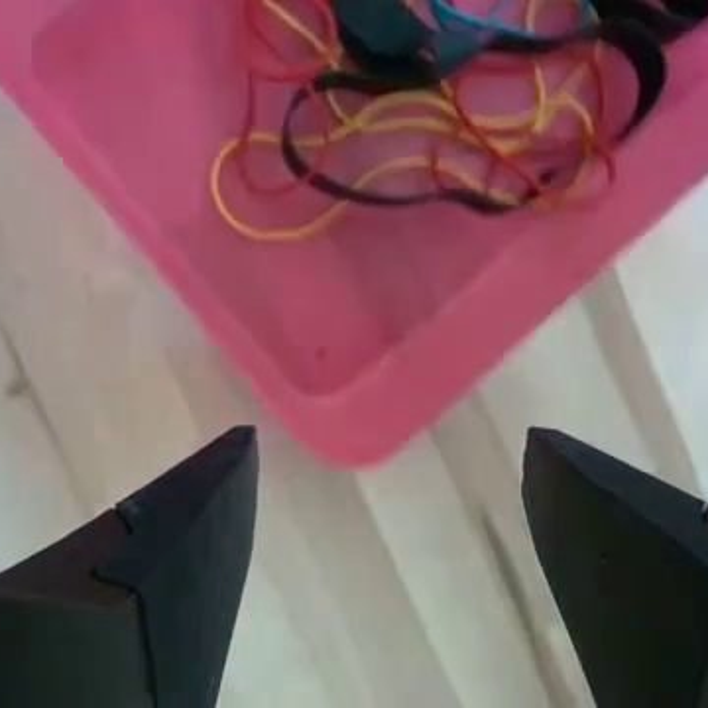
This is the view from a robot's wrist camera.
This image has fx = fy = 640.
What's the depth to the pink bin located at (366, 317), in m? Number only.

0.240

